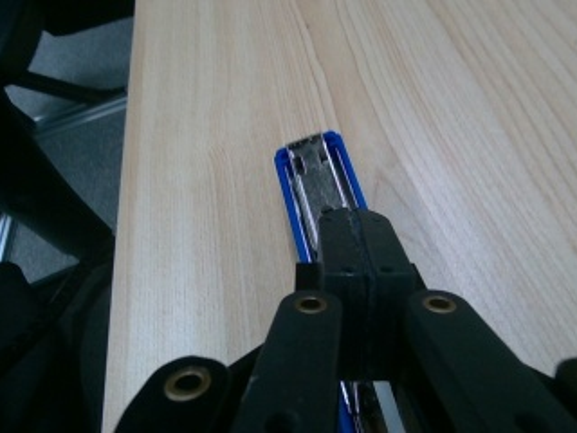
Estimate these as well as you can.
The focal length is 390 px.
### Which would the camera see as farther away: the spot at <213, 56> or the spot at <393, 103>?
1) the spot at <393, 103> 2) the spot at <213, 56>
2

### Which of the spot at <567, 107> and the spot at <76, 181> is the camera farther from?
1) the spot at <567, 107> 2) the spot at <76, 181>
2

### Under 30 cm from the camera, the spot at <507, 56>?
1) No 2) Yes
2

### is the spot at <435, 141> closer than 8.2 cm to the camera
1) Yes 2) No
2

